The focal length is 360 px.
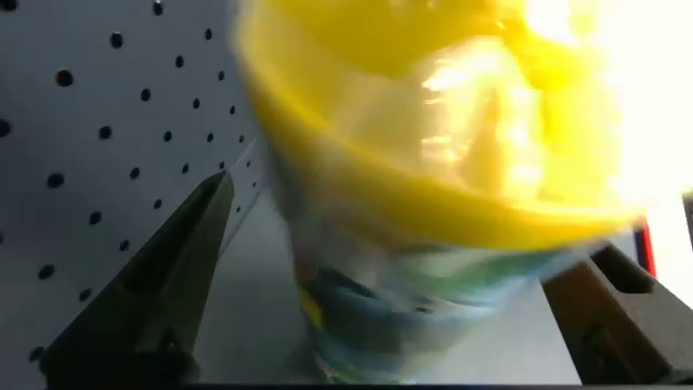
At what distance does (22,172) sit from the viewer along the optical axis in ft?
0.396

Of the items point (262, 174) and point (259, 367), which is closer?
point (259, 367)

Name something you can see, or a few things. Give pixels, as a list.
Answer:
- can (433, 217)

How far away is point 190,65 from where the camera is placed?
0.184 metres

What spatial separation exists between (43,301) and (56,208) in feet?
0.127

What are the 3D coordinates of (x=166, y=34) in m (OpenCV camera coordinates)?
(-0.083, -0.078, 0.164)

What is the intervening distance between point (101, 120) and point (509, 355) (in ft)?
0.821

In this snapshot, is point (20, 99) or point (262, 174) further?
point (262, 174)

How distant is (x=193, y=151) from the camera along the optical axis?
7.99 inches

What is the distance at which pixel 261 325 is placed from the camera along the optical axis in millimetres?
233

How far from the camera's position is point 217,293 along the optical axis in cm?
24.5

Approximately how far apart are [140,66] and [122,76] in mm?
10

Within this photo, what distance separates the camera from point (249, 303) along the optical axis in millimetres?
241

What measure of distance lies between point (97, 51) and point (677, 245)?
1.261 ft

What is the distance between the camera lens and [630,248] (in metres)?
0.264

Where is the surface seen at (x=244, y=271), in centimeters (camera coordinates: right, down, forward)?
(-7.3, 5.0, 25.5)

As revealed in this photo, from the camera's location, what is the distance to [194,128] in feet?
0.654

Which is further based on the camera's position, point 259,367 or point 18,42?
point 259,367
